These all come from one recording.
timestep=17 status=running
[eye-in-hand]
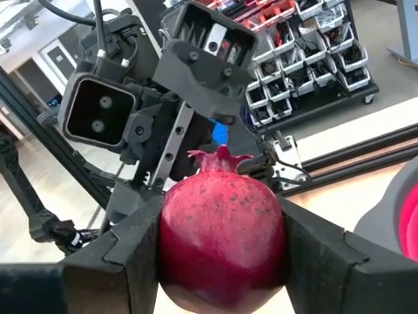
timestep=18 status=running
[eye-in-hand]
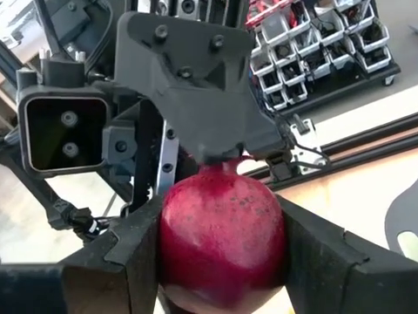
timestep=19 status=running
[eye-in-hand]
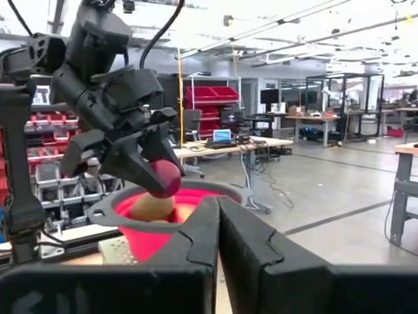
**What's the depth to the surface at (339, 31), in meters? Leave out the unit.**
5.441

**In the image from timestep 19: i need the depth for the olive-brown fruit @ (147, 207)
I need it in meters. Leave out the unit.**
0.414

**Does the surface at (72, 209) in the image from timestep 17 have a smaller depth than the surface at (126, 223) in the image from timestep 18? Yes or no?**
no

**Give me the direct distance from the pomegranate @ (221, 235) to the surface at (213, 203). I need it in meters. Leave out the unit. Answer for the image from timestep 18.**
0.010

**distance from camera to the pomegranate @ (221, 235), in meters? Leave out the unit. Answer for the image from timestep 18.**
0.083

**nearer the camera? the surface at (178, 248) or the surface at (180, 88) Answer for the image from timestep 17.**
surface at (178, 248)

